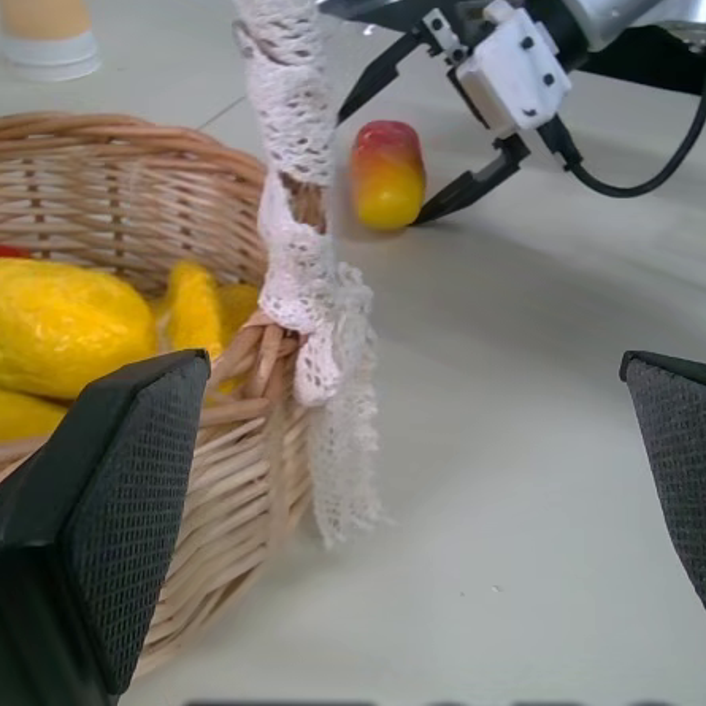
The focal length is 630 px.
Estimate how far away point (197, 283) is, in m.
0.219
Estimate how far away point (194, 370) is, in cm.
9.7
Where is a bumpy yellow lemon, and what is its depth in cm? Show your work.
Position in the image: (35, 326)
Edges: (36, 394), (62, 263)
Apparent size = √((62 - 36)² + (394 - 263)²) = 134 px
Actual size ≈ 4.6 cm
Depth = focal length · actual size / apparent size = 630 · 4.6 / 134 = 21.6 cm
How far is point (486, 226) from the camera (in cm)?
39.4
